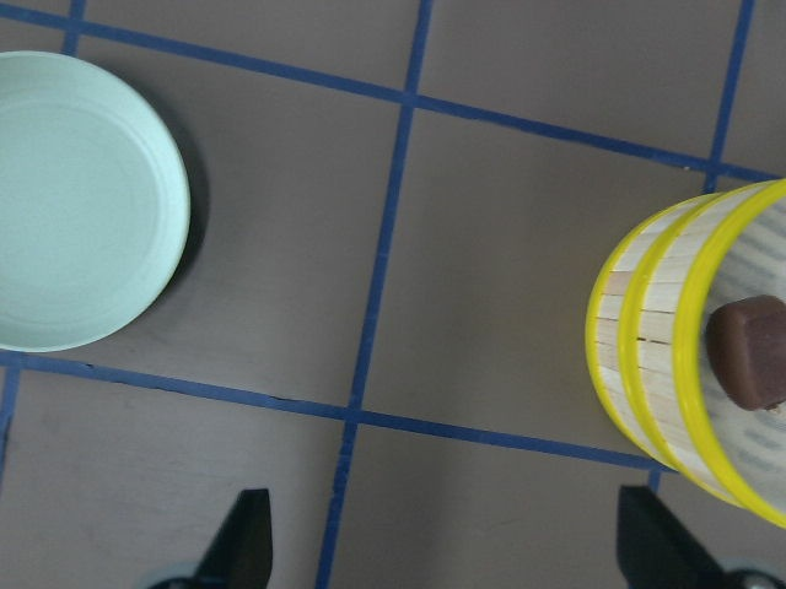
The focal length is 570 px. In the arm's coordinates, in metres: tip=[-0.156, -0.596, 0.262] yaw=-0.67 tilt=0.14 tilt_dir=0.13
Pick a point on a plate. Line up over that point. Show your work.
Plate: at (93, 184)
Going straight down, the gripper lands at: (379, 371)
Error right in the image: about -0.202 m
Error up in the image: about 0.137 m
Image right, in the arm's axes = (cos(yaw), sin(yaw)) = (cos(-0.67), sin(-0.67)) = (0.784, -0.621)
Image up, in the arm's axes = (-sin(yaw), cos(yaw)) = (0.621, 0.784)
Move = error right * image right + error up * image up = -0.202 * (0.784, -0.621) + 0.137 * (0.621, 0.784) = (-0.073, 0.233) m
Target = tip + move = (-0.156, -0.596) + (-0.073, 0.233) = (-0.229, -0.363) m
Length of the move = sqrt((-0.073)^2 + 0.233^2) = 0.244 m
Lined up before the move (within 0.02 m)? 0.244 >= 0.02, so no
